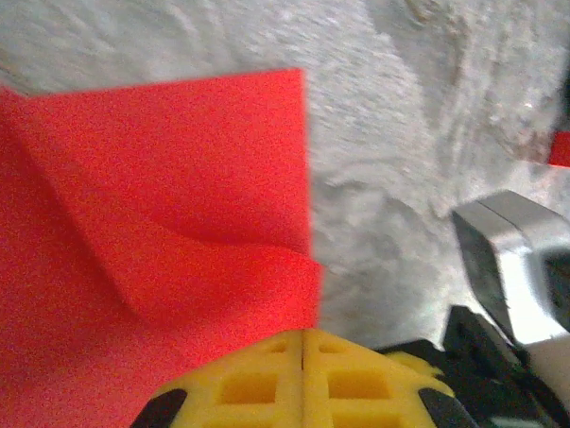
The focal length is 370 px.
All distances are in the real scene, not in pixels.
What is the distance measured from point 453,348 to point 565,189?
0.343 meters

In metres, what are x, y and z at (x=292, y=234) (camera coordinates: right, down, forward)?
(0.003, 0.007, 0.125)

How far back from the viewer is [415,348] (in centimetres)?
15.6

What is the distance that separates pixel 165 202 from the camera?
0.091m

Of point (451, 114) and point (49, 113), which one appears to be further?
point (451, 114)

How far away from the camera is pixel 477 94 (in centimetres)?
19.5

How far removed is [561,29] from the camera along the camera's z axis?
256 mm

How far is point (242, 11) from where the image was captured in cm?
9.4

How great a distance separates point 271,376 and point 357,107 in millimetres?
97

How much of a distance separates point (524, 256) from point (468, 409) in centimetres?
5.4

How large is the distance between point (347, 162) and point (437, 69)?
2.68 inches

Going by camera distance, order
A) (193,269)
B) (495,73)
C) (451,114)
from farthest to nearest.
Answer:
(495,73)
(451,114)
(193,269)

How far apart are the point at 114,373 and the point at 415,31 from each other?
6.09 inches

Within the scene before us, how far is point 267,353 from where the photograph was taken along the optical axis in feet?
0.255

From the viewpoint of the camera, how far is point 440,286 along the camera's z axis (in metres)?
0.229

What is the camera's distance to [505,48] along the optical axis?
20.2cm

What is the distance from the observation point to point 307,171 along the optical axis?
12.3cm

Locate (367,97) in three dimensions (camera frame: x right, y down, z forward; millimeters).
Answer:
(30, -43, 135)

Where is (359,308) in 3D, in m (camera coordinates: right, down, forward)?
(0.034, 0.043, 0.170)

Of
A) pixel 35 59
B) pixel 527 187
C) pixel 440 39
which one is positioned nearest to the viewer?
pixel 35 59

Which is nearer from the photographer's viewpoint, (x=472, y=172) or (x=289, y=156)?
(x=289, y=156)

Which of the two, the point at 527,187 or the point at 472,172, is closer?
the point at 472,172

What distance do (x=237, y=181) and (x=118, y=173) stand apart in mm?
31
